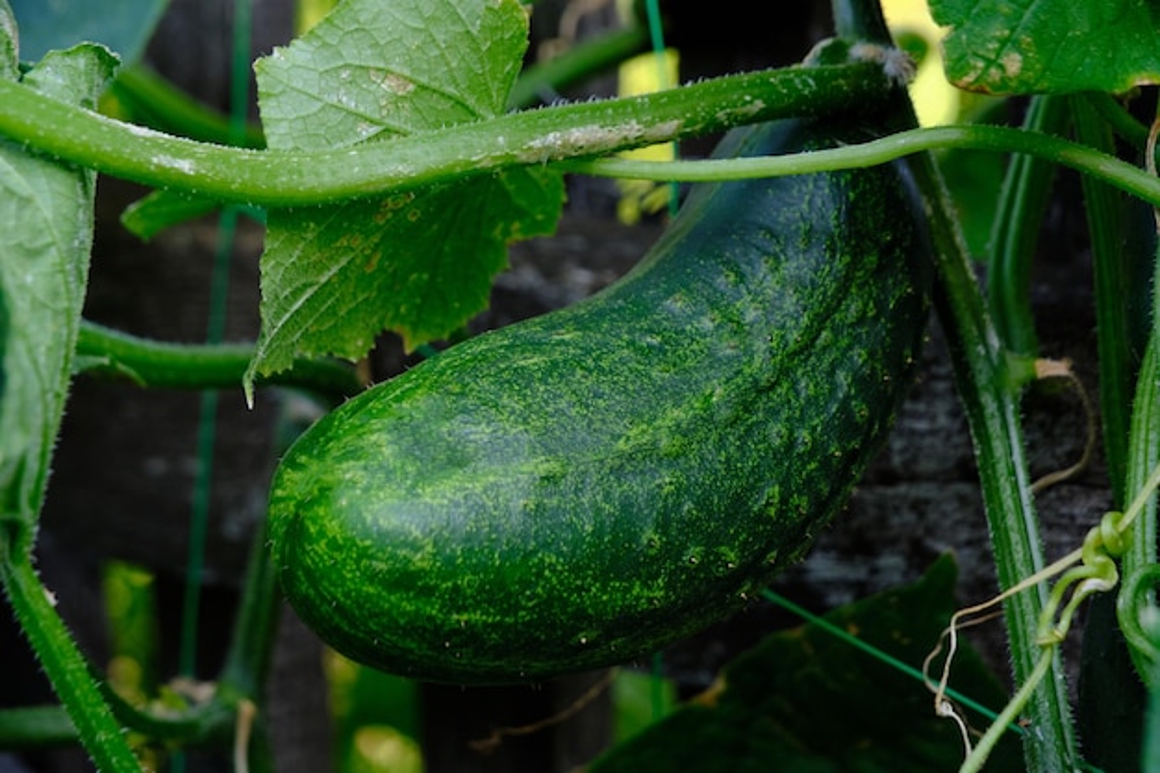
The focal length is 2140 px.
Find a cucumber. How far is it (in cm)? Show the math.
Position in the image: (616, 440)
Opposite edges: (315, 629), (921, 245)
Apparent size = sqrt((921 - 315)^2 + (629 - 245)^2) = 717 px
Physical size ≈ 14.0 cm
Distance = focal length * physical size / apparent size = 2140 * 14.0 / 717 = 41.8 cm
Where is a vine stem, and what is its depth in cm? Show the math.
Position in the image: (199, 366)
Opposite edges: (76, 351), (362, 384)
Apparent size = sqrt((362 - 76)^2 + (384 - 351)^2) = 288 px
Physical size ≈ 7.0 cm
Distance = focal length * physical size / apparent size = 2140 * 7.0 / 288 = 52.0 cm
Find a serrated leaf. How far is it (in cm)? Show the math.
Position in the image: (393, 264)
Opposite edges: (264, 319), (560, 193)
Apparent size = sqrt((560 - 264)^2 + (319 - 193)^2) = 322 px
Physical size ≈ 6.8 cm
Distance = focal length * physical size / apparent size = 2140 * 6.8 / 322 = 45.2 cm
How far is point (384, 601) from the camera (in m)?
0.401
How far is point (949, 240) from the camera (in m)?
0.468
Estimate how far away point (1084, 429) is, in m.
0.538
